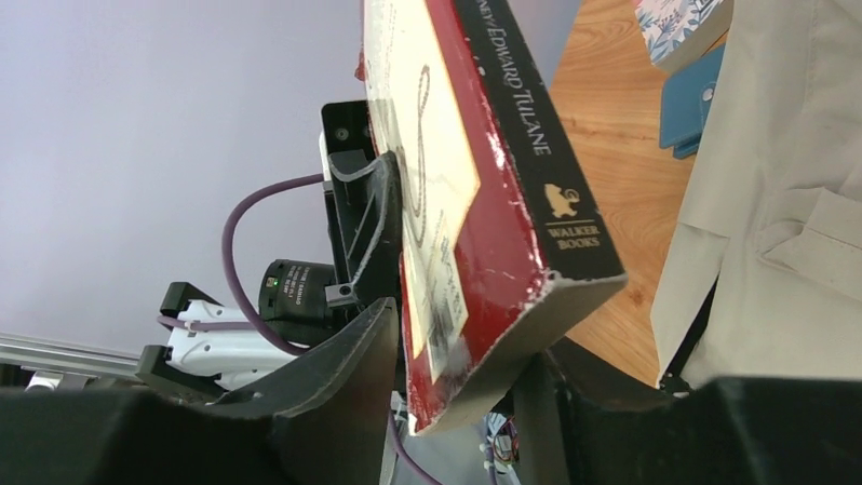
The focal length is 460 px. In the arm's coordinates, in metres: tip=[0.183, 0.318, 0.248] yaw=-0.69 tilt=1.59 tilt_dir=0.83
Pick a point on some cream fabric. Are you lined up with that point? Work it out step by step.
Cream fabric: at (794, 227)
Going straight down, the gripper lands at: (432, 312)
Gap right in the picture ≈ 0.039 m
Gap up in the picture ≈ 0.076 m
Picture right, in the arm's axes = (cos(yaw), sin(yaw)) = (cos(-0.69), sin(-0.69)) = (0.771, -0.637)
Picture up, in the arm's axes = (-sin(yaw), cos(yaw)) = (0.637, 0.771)
Move = gap right × picture right + gap up × picture up = 0.039 × (0.771, -0.637) + 0.076 × (0.637, 0.771) = (0.078, 0.034) m
Goal = tip + move = (0.183, 0.318) + (0.078, 0.034) = (0.261, 0.352) m
Length of the move = √(0.078² + 0.034²) = 0.085 m
Lined up (within 0.02 m)? 0.085 ≥ 0.02, so no
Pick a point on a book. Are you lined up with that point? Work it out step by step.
Book: at (511, 265)
Going straight down, the gripper lands at: (432, 312)
Gap right in the picture ≈ 0.067 m
Gap up in the picture ≈ -0.039 m, after correcting for the viewing angle (in raw pixels, the point is above the landing spot)
Picture right, in the arm's axes = (cos(yaw), sin(yaw)) = (cos(-0.69), sin(-0.69)) = (0.771, -0.637)
Picture up, in the arm's axes = (-sin(yaw), cos(yaw)) = (0.637, 0.771)
Move = gap right × picture right + gap up × picture up = 0.067 × (0.771, -0.637) + (-0.039) × (0.637, 0.771) = (0.027, -0.073) m
Goal = tip + move = (0.183, 0.318) + (0.027, -0.073) = (0.210, 0.245) m
Length of the move = √(0.027² + (-0.073)²) = 0.078 m
Lined up (within 0.02 m)? 0.078 ≥ 0.02, so no
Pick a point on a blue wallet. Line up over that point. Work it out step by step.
Blue wallet: at (689, 86)
Going straight down, the gripper lands at: (432, 312)
Gap right in the picture ≈ 0.024 m
Gap up in the picture ≈ 0.271 m
Picture right, in the arm's axes = (cos(yaw), sin(yaw)) = (cos(-0.69), sin(-0.69)) = (0.771, -0.637)
Picture up, in the arm's axes = (-sin(yaw), cos(yaw)) = (0.637, 0.771)
Move = gap right × picture right + gap up × picture up = 0.024 × (0.771, -0.637) + 0.271 × (0.637, 0.771) = (0.191, 0.194) m
Goal = tip + move = (0.183, 0.318) + (0.191, 0.194) = (0.374, 0.512) m
Length of the move = √(0.191² + 0.194²) = 0.272 m
Lined up to begin with (within 0.02 m)? 0.272 ≥ 0.02, so no
